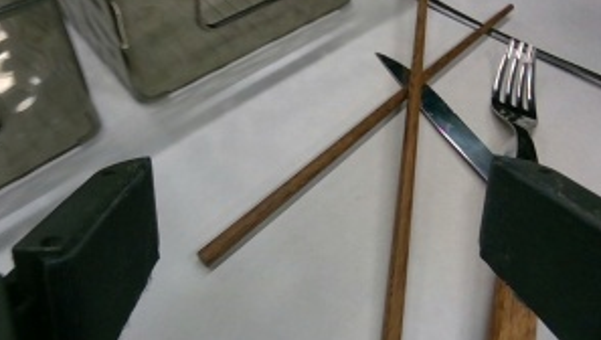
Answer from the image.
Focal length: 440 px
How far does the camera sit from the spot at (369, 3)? 0.273m
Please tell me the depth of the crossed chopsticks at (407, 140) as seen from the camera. 0.207m
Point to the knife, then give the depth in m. (438, 114), 0.226m
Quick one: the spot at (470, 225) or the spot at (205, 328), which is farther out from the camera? the spot at (470, 225)
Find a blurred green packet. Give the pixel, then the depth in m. not visible
